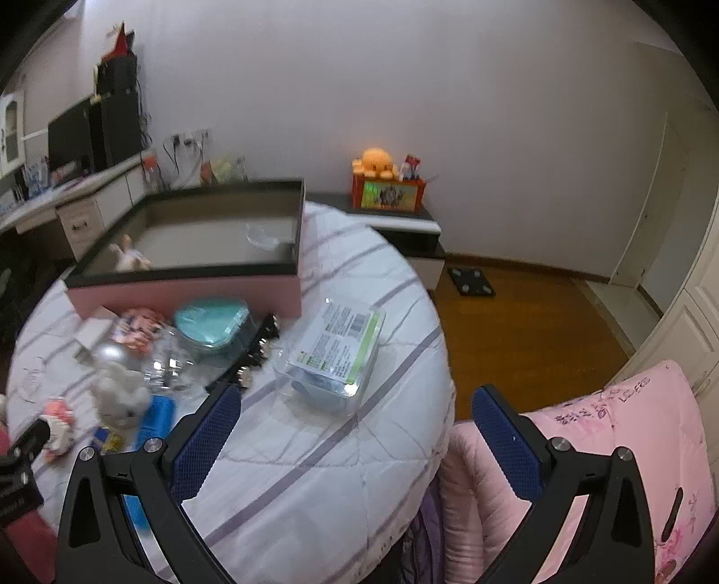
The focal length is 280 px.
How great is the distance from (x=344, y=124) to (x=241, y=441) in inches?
53.59

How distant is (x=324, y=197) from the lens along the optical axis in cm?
129.0

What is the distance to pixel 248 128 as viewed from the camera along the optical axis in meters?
1.063

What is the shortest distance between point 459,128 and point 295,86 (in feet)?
2.771

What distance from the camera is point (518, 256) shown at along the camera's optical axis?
173.4 centimetres

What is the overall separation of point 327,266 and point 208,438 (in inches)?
9.86

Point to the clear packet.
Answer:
[337,355]

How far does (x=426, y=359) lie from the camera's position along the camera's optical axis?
0.226 m

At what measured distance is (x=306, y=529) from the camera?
0.391 ft

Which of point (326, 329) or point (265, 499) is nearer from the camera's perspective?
point (265, 499)

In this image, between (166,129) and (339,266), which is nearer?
(339,266)

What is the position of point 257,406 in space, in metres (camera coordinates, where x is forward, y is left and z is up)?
(0.177, 0.067, -0.069)

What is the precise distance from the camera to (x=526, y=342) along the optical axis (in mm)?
1250

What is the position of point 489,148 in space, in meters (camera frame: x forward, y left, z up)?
(1.212, -0.747, 0.884)

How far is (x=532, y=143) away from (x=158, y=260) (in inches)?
71.56

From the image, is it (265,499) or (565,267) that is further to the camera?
(565,267)

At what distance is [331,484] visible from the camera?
14.2 cm

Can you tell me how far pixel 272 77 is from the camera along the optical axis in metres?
0.906
